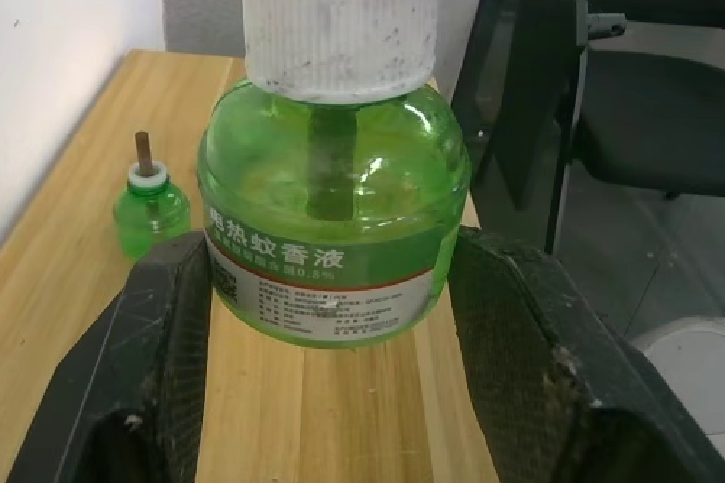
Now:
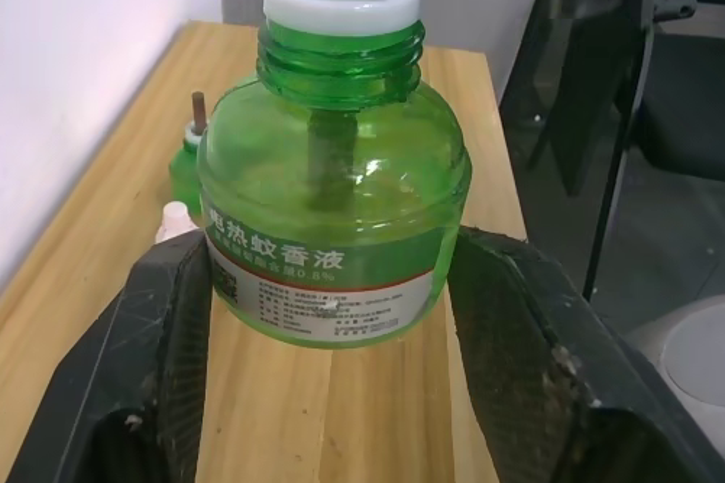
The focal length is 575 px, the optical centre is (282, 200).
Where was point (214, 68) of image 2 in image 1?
[158, 100]
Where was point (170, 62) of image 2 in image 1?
[110, 95]
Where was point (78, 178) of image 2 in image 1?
[13, 226]
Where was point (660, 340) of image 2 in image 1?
hidden
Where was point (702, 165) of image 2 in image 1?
[640, 175]
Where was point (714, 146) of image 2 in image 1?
[649, 157]
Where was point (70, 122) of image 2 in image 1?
[1, 166]
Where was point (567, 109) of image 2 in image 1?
[511, 124]
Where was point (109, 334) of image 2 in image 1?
on the gripper
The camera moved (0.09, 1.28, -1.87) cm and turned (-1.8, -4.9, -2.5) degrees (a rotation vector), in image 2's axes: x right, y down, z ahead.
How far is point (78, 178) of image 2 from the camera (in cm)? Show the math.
Same point in image 1: (13, 226)
Lens distortion: small
Without the rotation = (13, 226) rotated by (1.8, 4.9, 2.5) degrees = (70, 197)
Parallax in y = 197 − 178 = 19 px
Pixels from centre = 197 − 200 = -3 px
Depth = (focal length × move down − pixels from centre × move ahead) ÷ parallax = (575 × 1.28 − (-3) × (-1.87)) ÷ 19 = (736 − 5.61) ÷ 19 = 730.39 ÷ 19 = 38.4 cm
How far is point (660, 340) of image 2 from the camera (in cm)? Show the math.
Same point in image 1: hidden, so can't triangulate
Estimated depth ≈ 31.1 cm
